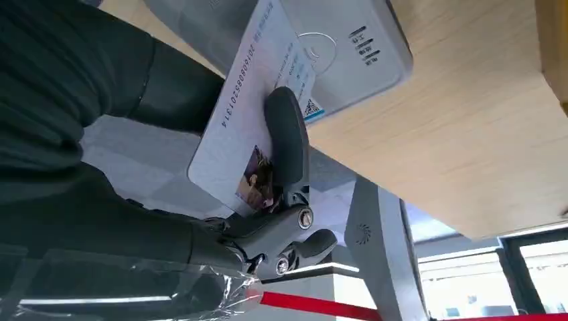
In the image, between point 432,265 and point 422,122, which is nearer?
point 422,122

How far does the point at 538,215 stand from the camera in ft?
1.165

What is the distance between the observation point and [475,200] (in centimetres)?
32.4

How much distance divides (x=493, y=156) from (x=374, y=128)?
0.379 feet

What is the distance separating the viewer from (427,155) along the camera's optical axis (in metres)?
0.249

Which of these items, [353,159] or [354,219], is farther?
[354,219]

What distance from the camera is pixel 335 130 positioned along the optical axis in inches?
8.85

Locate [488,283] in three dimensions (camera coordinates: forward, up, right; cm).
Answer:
(291.6, -123.0, 207.7)

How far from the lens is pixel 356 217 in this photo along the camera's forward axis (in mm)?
1354

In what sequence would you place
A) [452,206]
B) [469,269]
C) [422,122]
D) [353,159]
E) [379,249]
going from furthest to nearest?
[469,269] > [379,249] > [452,206] > [353,159] > [422,122]

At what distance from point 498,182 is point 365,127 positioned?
17.1 centimetres

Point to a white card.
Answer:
(248, 127)

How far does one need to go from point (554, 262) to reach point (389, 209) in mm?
2519

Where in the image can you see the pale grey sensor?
(348, 46)

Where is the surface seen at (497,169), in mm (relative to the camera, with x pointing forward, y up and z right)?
(263, -6, 195)

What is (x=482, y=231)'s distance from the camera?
412 mm

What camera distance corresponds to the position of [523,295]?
2669mm

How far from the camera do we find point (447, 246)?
9.830 feet

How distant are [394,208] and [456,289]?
248.8 cm
